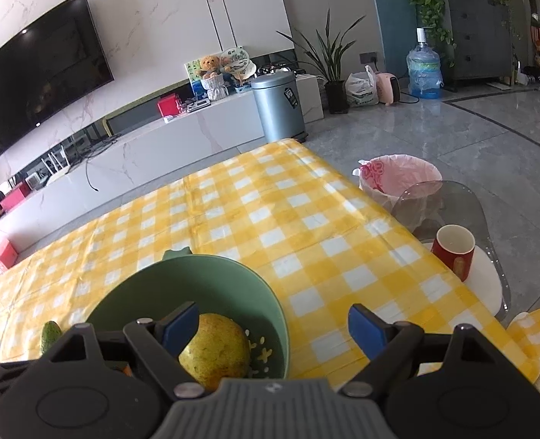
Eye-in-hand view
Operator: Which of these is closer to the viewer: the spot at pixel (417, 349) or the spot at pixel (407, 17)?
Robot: spot at pixel (417, 349)
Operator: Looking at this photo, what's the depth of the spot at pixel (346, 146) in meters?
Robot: 1.47
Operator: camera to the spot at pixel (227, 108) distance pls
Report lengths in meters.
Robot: 1.62
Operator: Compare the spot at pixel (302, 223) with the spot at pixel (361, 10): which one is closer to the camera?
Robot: spot at pixel (302, 223)
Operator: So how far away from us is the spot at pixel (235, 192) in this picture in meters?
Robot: 0.49
